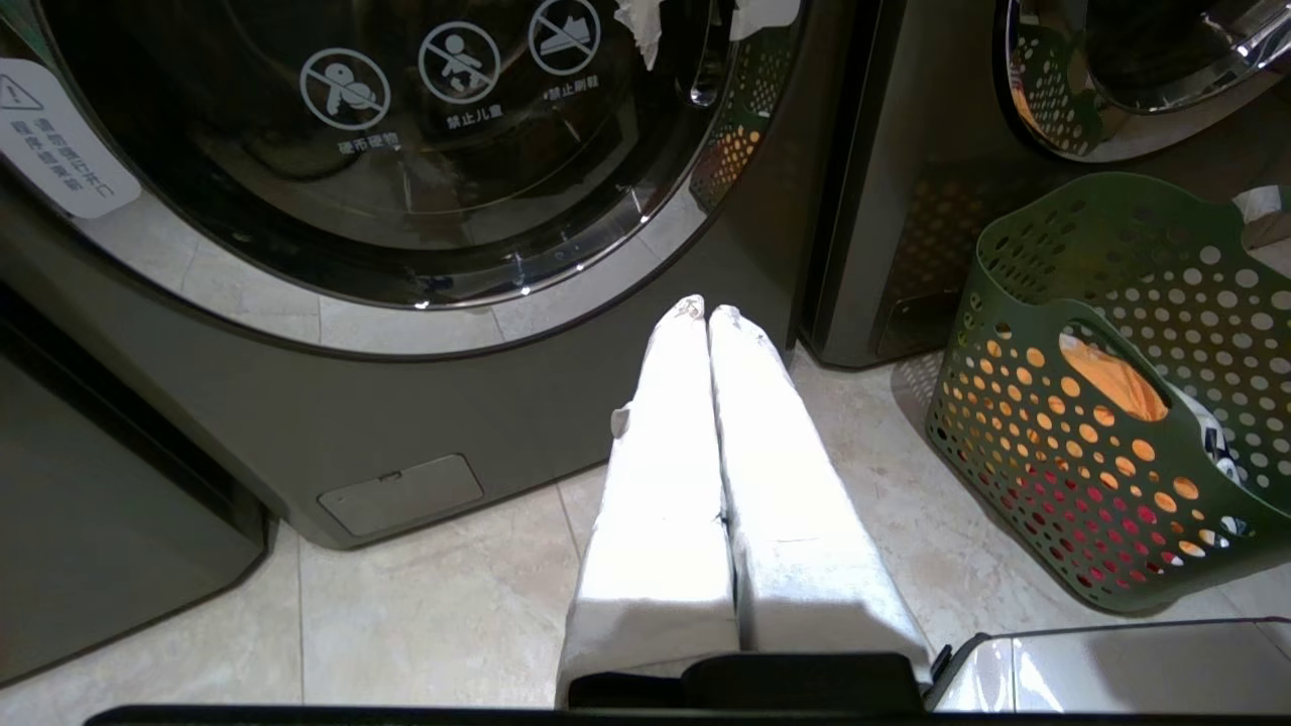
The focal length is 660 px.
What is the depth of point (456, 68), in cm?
43.7
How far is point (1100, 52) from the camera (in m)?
0.58
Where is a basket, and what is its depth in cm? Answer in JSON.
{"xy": [1070, 444], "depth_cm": 60.6}
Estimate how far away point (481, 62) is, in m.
0.44
